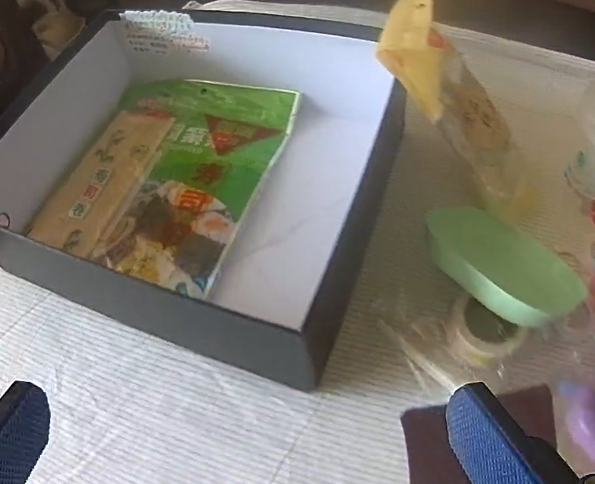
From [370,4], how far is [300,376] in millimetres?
958

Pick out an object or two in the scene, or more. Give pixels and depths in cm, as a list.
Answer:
- yellow-topped snack bag (447, 97): 34.5 cm
- pale green lid (501, 265): 31.2 cm

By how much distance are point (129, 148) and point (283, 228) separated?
0.195 meters

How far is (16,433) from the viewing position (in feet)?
0.279

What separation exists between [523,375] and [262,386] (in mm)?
195

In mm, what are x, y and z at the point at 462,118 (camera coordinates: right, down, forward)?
(134, -98, 364)

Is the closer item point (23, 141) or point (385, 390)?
point (385, 390)

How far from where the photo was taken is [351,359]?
0.346m

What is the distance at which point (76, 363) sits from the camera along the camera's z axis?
360 millimetres

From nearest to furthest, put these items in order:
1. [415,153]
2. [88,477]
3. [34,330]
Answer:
1. [88,477]
2. [34,330]
3. [415,153]

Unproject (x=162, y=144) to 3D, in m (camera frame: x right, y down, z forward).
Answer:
(-0.136, -0.099, 0.472)

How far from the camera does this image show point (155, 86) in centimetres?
51.7

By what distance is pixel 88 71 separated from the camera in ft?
1.506

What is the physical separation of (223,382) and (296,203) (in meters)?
0.165

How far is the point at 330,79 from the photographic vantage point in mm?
441

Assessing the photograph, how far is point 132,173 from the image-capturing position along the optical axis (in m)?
0.453

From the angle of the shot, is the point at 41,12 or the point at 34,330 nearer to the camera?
the point at 34,330

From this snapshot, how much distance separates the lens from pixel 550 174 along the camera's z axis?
42.1 cm
